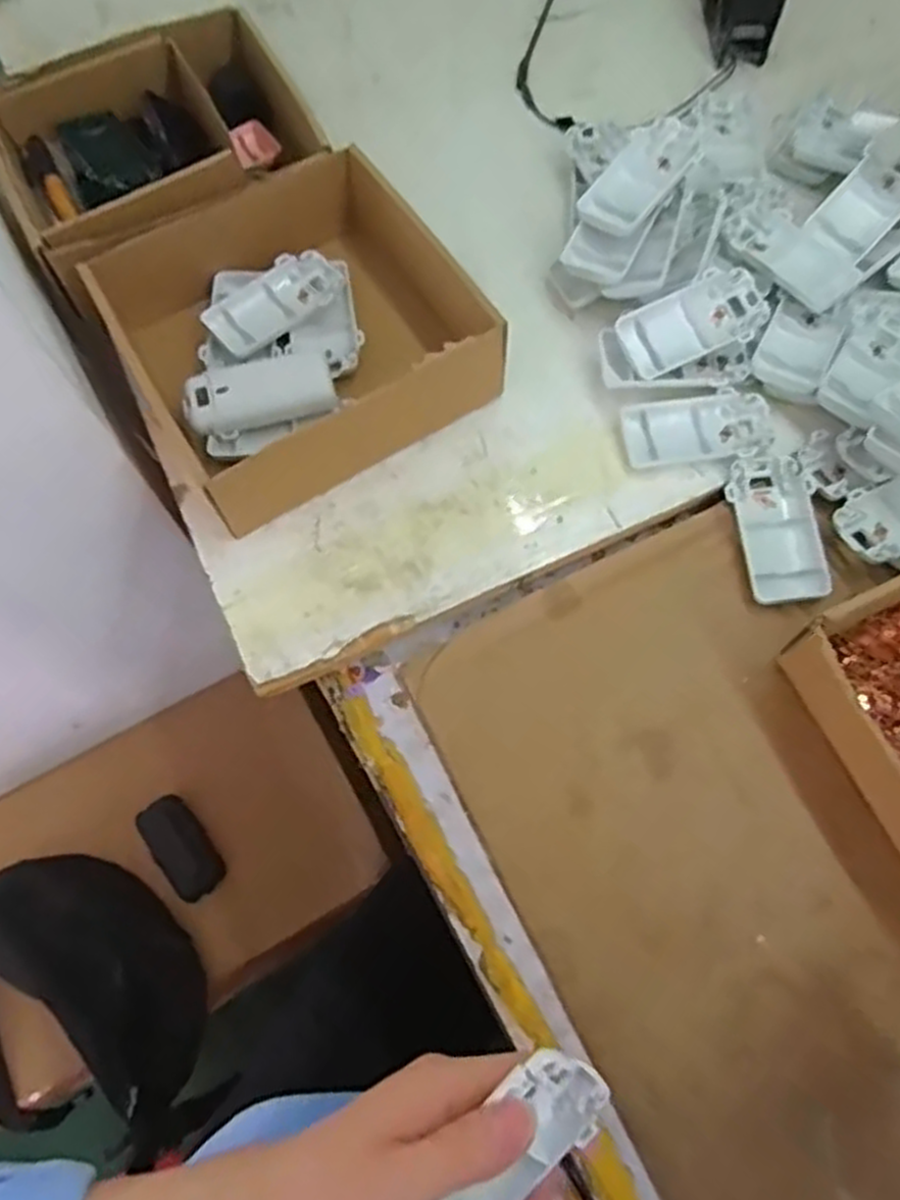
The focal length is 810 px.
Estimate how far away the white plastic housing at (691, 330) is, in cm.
53.4
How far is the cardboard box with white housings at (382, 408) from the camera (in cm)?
52.0
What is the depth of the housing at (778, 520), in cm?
50.4
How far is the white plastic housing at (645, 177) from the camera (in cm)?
54.7
